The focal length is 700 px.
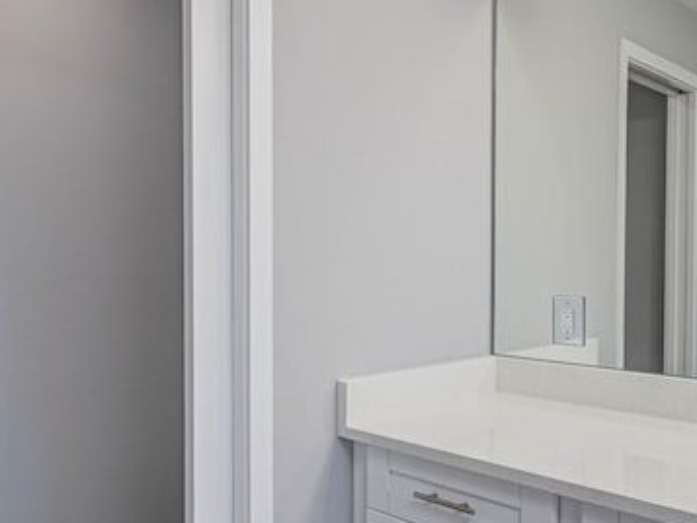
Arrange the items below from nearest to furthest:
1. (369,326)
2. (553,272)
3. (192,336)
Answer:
1. (192,336)
2. (369,326)
3. (553,272)

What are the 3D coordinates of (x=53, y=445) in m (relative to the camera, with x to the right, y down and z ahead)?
(-0.92, 0.57, 2.16)

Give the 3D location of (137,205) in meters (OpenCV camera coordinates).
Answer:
(-0.72, -0.19, 2.35)

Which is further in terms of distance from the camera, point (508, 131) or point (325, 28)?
point (508, 131)

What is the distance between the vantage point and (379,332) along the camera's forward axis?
1758 mm

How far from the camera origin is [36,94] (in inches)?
82.3

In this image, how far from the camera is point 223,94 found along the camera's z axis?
145cm

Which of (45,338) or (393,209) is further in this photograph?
(45,338)

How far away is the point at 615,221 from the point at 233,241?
3.67 feet

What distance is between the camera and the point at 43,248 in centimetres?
212

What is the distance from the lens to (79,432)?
2.22 m

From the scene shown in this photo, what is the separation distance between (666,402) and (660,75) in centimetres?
85

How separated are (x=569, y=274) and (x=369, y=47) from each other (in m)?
0.89

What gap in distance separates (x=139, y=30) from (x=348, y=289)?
4.28 feet

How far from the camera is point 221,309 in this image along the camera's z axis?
4.79ft

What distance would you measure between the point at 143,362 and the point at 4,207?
0.69m

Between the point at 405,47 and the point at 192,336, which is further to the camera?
the point at 405,47

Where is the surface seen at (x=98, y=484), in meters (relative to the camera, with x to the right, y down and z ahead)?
(-0.81, 0.72, 2.28)

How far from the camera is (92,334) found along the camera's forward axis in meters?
2.24

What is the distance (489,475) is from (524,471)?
9 cm

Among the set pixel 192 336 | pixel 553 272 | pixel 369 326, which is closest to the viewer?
pixel 192 336

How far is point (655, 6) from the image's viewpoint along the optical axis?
1838 mm

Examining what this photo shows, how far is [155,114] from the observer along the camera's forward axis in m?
2.39
